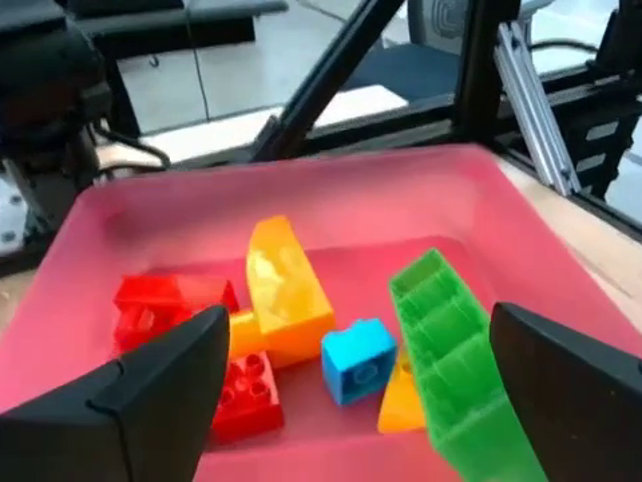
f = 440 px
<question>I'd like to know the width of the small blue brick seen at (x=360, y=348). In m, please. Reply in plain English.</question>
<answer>The estimated width of the small blue brick seen at (x=360, y=348) is 0.039 m.</answer>
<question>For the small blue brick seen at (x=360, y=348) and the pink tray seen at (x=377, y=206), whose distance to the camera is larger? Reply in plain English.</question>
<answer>From the camera's viewpoint, the farther of the small blue brick seen at (x=360, y=348) and the pink tray seen at (x=377, y=206) is the pink tray.</answer>
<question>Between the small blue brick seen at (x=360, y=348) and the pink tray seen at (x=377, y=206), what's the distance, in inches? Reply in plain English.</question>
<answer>Measured in 3D, the distance from the small blue brick seen at (x=360, y=348) to the pink tray seen at (x=377, y=206) is 4.9 in.</answer>
